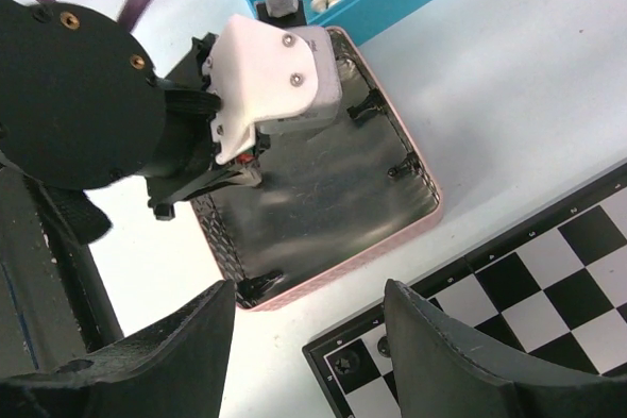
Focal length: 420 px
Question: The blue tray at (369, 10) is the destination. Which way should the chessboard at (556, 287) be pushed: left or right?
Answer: Left

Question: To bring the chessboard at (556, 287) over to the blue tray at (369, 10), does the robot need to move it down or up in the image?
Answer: Up

